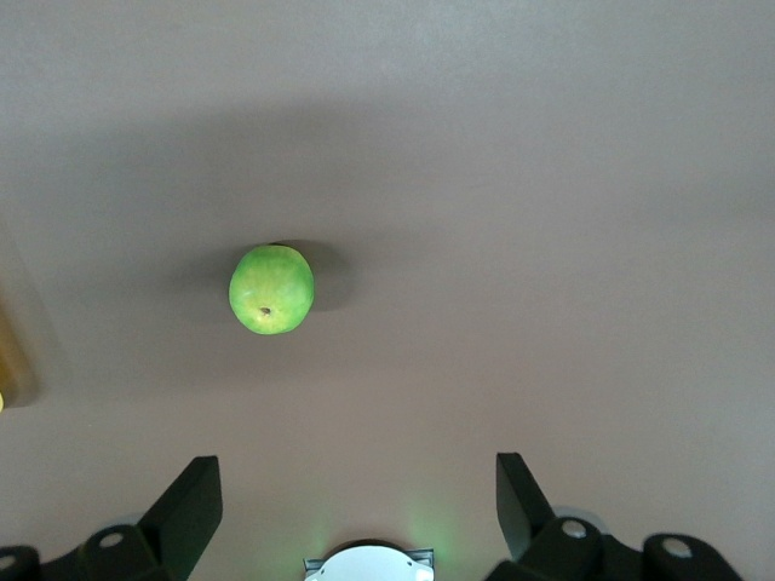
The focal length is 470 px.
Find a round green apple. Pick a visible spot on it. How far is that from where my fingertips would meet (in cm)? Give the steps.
Where the fingertips would meet: at (359, 463), depth ≈ 16.4 cm
Round green apple: at (273, 283), depth ≈ 40.8 cm
Forward = object depth - fingertip depth = 40.8 - 16.4 = 24.4 cm
Right of the fingertips ≈ -9.1 cm
Down from the fingertips ≈ -6.7 cm
Total distance = √(forward² + right² + down²) = √(24.4² + (-9.1)² + (-6.7)²) = 26.9 cm
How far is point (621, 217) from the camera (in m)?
0.461
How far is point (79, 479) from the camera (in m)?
0.583
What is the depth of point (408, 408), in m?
0.555
